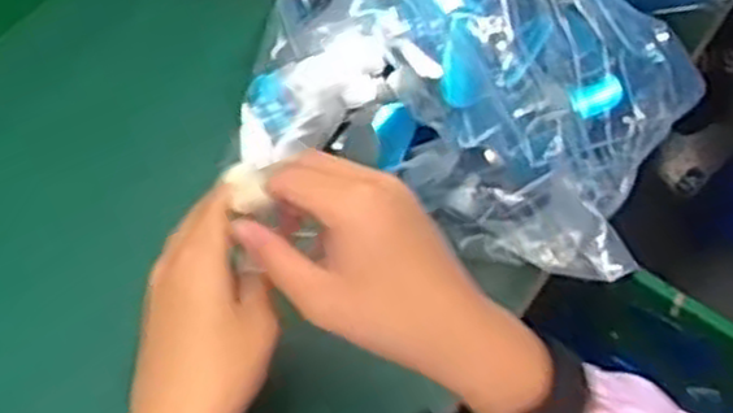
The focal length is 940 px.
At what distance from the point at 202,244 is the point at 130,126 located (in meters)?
0.35

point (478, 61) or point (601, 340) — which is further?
point (601, 340)

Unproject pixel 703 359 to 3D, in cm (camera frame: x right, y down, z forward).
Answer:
(26.7, 12.0, 76.9)

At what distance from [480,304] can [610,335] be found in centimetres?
42.0

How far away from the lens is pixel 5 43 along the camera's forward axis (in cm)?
70.1

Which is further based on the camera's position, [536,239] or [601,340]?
[601,340]

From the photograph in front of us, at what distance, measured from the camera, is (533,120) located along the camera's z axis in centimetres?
52.0

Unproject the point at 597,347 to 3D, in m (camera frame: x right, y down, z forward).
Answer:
(0.195, 0.119, 0.818)

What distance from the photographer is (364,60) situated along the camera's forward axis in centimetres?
56.6

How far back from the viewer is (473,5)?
55.4 cm

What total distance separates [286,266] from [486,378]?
9.9cm

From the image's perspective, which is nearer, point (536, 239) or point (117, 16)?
point (536, 239)

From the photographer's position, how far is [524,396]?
41.2 centimetres

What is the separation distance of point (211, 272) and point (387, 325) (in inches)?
3.33

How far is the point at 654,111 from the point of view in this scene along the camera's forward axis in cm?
60.2

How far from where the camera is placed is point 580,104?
1.819 ft

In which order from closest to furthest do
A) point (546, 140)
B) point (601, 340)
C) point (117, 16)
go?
point (546, 140) < point (117, 16) < point (601, 340)

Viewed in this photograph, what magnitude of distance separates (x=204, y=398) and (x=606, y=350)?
49.4cm

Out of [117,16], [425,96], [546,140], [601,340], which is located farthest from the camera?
[601,340]

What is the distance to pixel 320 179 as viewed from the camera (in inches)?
16.02

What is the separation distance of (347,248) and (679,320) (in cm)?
44.0

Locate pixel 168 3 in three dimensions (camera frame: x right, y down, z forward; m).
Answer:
(-0.163, -0.167, 0.749)

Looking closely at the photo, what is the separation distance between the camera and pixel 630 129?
1.819 ft
